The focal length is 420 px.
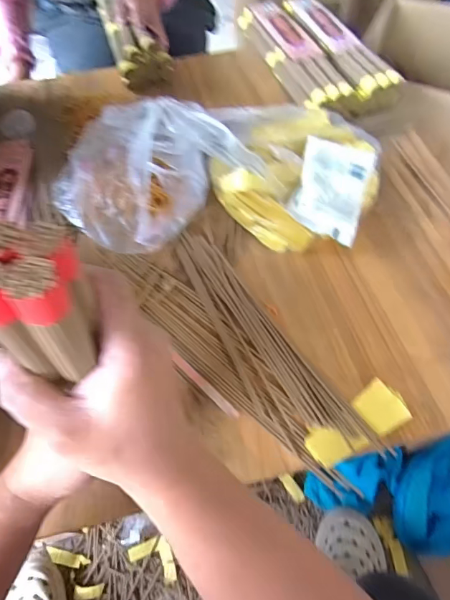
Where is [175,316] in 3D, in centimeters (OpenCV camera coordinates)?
(-6.0, 2.0, 51.4)

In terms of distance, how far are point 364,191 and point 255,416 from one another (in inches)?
13.06

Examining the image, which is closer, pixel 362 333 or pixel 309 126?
pixel 362 333

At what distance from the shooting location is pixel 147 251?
1.830ft

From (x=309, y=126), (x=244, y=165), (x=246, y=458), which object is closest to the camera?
(x=246, y=458)

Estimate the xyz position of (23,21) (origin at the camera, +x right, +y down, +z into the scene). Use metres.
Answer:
(-0.484, -0.669, 0.983)

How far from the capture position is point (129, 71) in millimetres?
726

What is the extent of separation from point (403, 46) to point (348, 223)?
2.753 feet

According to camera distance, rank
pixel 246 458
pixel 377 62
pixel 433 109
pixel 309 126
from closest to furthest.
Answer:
pixel 246 458, pixel 309 126, pixel 377 62, pixel 433 109

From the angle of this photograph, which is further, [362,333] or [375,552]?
[375,552]

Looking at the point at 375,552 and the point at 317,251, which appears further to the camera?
the point at 375,552

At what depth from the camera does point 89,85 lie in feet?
2.539

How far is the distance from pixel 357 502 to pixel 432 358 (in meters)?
0.411

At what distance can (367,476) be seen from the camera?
766 millimetres

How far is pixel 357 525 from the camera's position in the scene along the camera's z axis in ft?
2.392

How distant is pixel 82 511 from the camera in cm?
41.6

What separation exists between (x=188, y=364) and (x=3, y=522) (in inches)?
9.25

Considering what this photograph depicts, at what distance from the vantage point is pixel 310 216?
1.791 feet

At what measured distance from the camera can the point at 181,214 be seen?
577 mm

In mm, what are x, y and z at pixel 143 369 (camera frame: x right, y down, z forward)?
(-46, 39, 237)

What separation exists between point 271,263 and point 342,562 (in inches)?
19.71

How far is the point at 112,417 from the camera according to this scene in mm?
233

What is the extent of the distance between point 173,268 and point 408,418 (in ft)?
1.056
